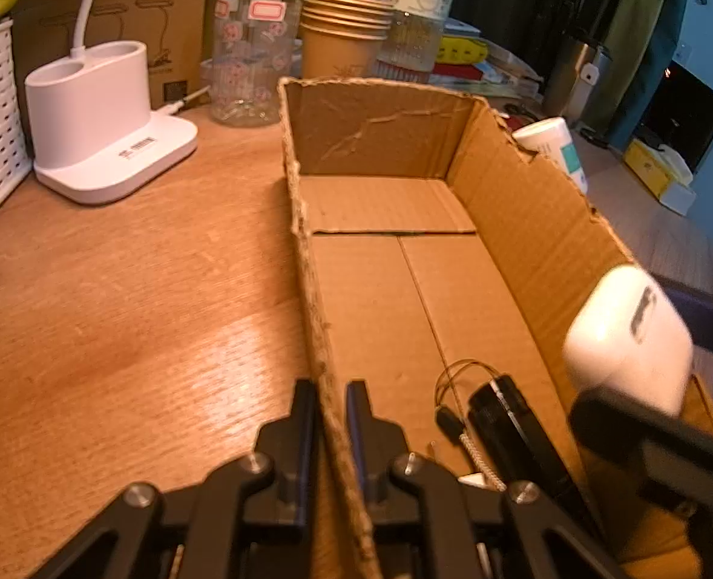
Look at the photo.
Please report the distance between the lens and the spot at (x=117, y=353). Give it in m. 0.121m or so.
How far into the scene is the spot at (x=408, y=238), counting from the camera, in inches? Approximately 7.9in.
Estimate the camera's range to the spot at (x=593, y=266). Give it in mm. The spot at (x=593, y=266) sits about 137mm away.
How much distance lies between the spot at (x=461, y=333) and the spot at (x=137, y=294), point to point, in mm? My estimate is 145mm.
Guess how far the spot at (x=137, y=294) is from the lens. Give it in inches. I'd estimate 5.5in.
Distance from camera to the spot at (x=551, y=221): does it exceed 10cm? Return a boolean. true
